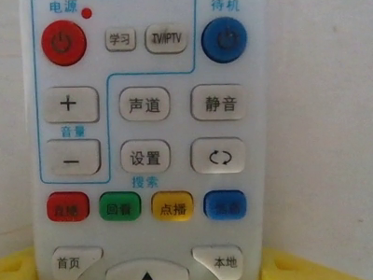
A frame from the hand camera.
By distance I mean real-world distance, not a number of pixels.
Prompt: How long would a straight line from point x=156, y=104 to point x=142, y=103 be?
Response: 0.003m.

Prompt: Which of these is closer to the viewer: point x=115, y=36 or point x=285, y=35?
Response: Point x=115, y=36.

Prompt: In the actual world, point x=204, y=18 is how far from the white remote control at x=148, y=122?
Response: 0.022m.

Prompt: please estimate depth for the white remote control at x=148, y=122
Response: 0.069m.

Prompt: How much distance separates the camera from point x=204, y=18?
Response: 0.067m.

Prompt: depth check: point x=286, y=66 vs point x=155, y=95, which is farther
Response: Point x=286, y=66.

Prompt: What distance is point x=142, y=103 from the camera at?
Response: 0.068m.

